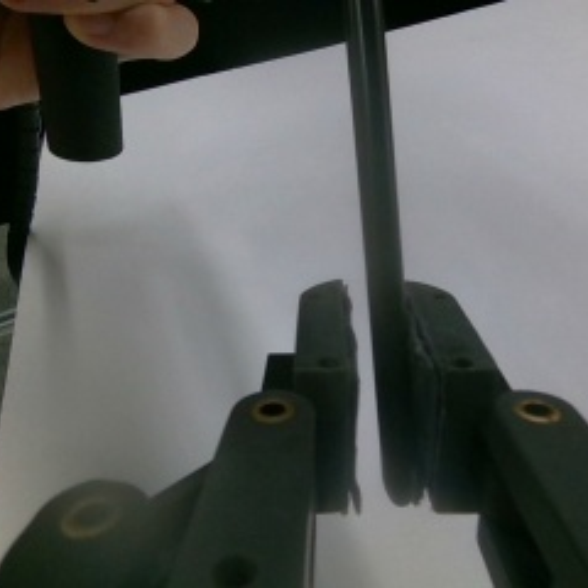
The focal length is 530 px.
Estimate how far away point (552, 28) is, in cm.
43.6
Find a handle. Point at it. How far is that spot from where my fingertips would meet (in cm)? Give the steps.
Where the fingertips would meet: pixel (366, 333), depth ≈ 11.2 cm
Handle: pixel (79, 69), depth ≈ 15.7 cm
Forward = object depth − fingertip depth = 15.7 − 11.2 = 4.5 cm
Right of the fingertips ≈ -8.2 cm
Down from the fingertips ≈ -7.5 cm
Total distance = √(forward² + right² + down²) = √(4.5² + (-8.2)² + (-7.5)²) = 12.0 cm
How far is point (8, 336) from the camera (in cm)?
126.4
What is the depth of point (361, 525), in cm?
16.5
